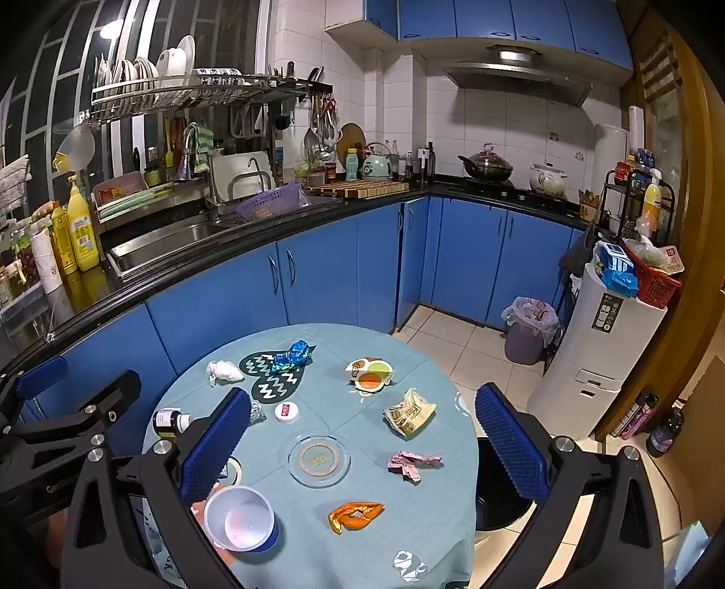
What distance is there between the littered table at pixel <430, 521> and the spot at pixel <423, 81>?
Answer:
I'd say 2243 millimeters.
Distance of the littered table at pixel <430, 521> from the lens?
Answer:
Maybe 256 millimeters.
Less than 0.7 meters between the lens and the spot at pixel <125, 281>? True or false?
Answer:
True.
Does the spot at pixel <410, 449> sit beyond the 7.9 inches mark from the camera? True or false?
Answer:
True.
